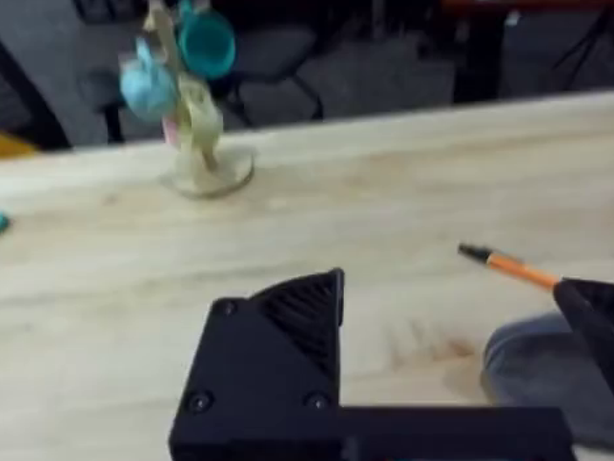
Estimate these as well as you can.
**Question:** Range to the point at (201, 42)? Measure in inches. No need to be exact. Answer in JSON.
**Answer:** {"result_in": 20}

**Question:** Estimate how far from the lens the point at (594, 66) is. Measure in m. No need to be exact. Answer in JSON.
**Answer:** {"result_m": 2.11}

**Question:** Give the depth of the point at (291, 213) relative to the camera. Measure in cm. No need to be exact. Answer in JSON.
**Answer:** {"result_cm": 53}

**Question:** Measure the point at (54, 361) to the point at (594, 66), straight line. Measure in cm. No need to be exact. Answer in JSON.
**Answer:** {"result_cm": 244}

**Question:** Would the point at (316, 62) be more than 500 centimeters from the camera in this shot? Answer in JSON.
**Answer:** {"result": false}

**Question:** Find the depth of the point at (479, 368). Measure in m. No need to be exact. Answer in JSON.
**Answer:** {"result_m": 0.38}

